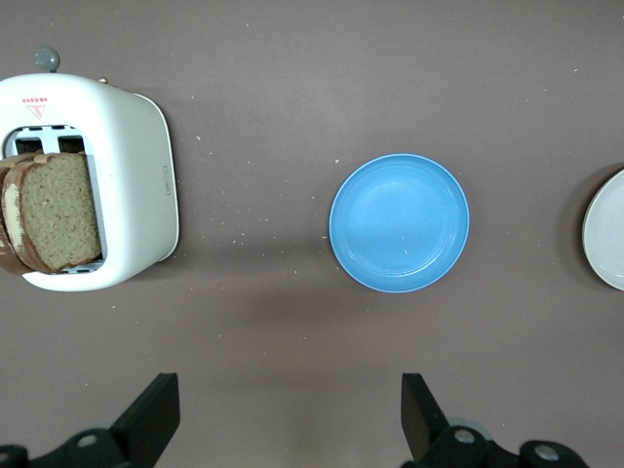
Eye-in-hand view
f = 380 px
If the camera-carrying gripper advances 10 cm, do the fingertips travel past the point even with the toaster?
[A] No [B] Yes
[A] No
Against the toaster as a reference, what is the depth of the blue plate at (x=400, y=218) relative to the camera? Choose farther or closer.
[A] closer [B] farther
[B] farther
Assume the blue plate at (x=400, y=218) stays where it is. Does the gripper need to move right to align with it?
[A] No [B] Yes
[B] Yes
Judging by the picture, is the toaster right of the gripper or left of it?
[A] left [B] right
[A] left
To reach the toaster, which vertical direction in the picture must the blue plate at (x=400, y=218) travel?
[A] up [B] down
[A] up
